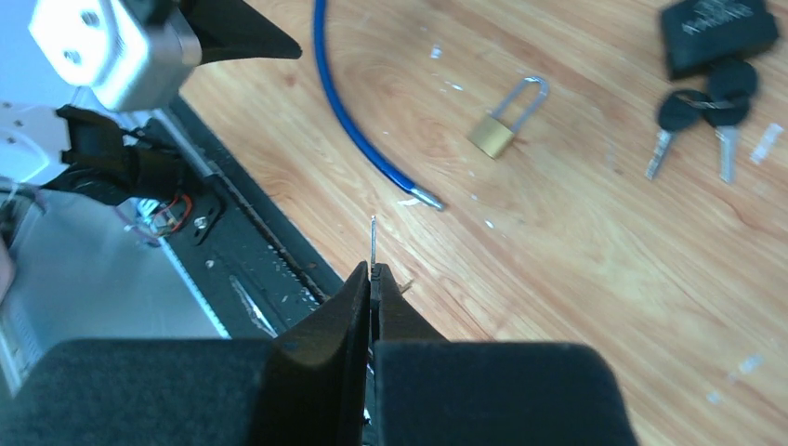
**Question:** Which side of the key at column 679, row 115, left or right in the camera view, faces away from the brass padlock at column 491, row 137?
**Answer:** Right.

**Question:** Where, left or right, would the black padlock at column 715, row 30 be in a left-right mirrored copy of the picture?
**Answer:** Left.

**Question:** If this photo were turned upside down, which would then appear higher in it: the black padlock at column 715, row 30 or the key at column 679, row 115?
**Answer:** The key.

